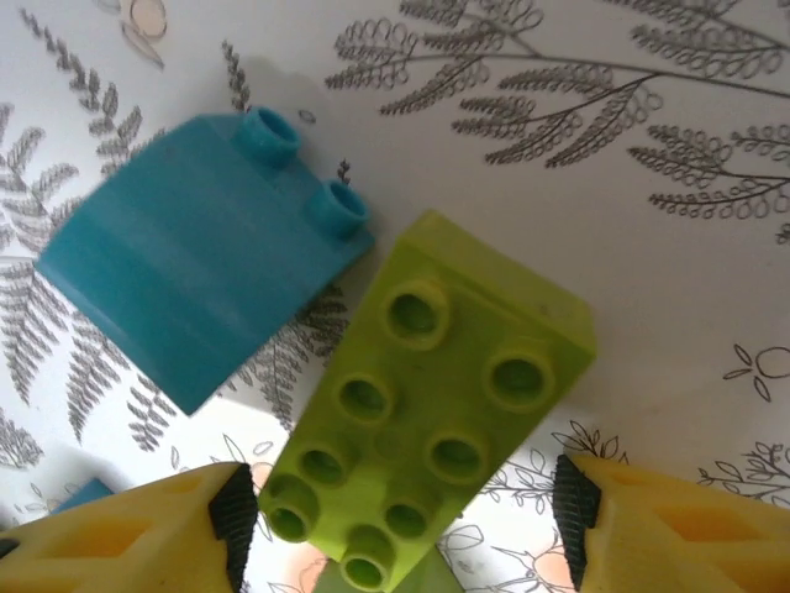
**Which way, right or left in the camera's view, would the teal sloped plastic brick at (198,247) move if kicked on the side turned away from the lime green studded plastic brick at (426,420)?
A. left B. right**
B. right

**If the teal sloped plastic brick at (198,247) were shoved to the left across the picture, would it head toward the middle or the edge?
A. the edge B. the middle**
A. the edge

